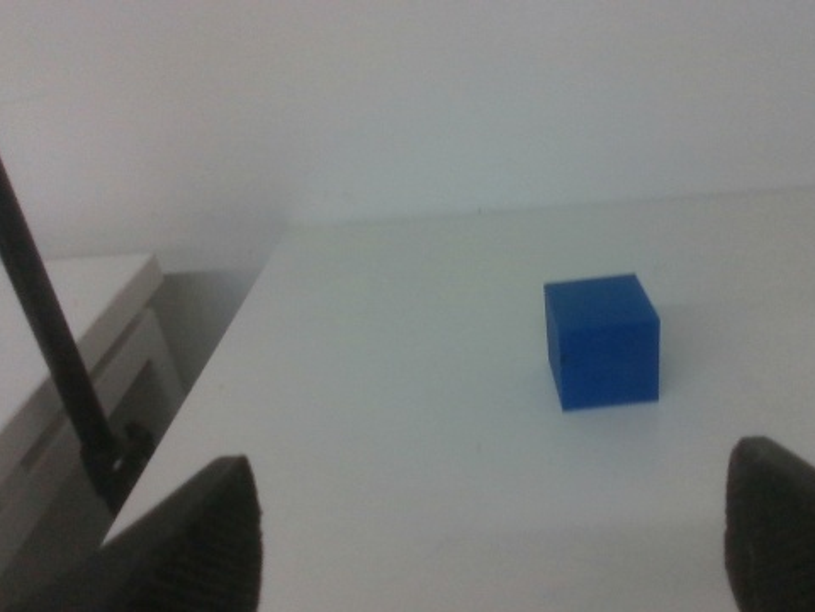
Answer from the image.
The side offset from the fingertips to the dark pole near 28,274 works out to 26.2 cm left.
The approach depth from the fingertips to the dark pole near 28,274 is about 32.6 cm.
